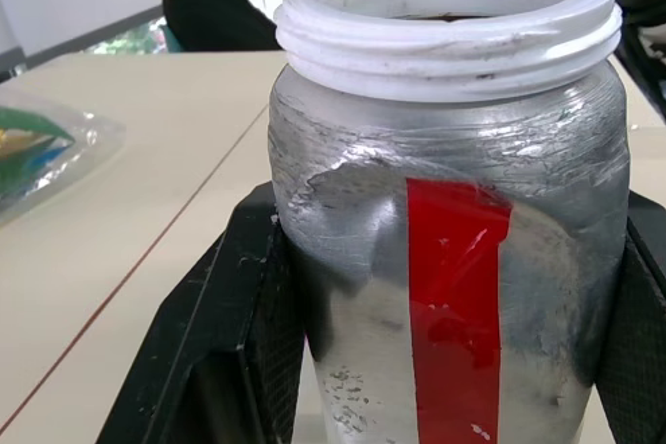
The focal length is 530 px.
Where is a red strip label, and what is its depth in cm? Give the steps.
Position in the image: (458, 221)
Edge pixels: (412, 324), (498, 324)
Size in the image = 498 − 412 = 86 px
True size ≈ 1.0 cm
Distance = focal length × true size / size in the image = 530 × 1.0 / 86 = 6.2 cm
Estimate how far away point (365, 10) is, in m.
0.08
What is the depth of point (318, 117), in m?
0.06
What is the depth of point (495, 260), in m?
0.06
